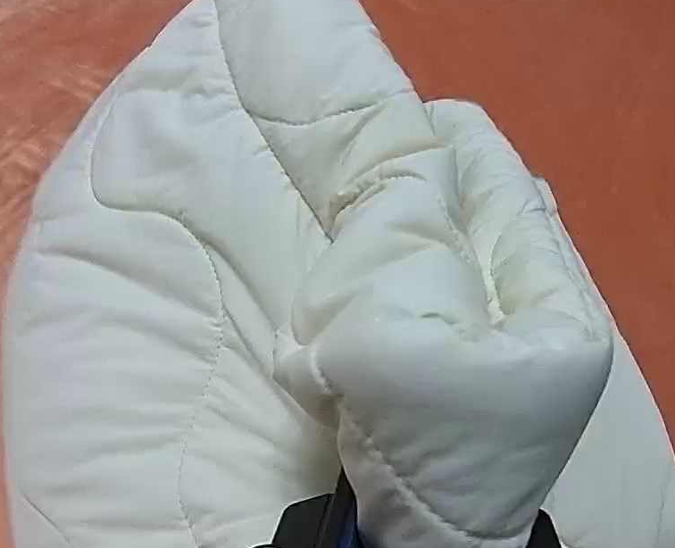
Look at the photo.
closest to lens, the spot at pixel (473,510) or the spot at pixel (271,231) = the spot at pixel (473,510)
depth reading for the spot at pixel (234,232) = 0.152 m
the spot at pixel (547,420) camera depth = 0.076 m
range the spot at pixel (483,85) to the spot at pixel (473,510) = 0.477 m
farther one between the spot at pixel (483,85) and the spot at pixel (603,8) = the spot at pixel (603,8)
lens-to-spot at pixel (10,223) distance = 0.352 m
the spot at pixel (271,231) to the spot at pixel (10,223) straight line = 0.303 m
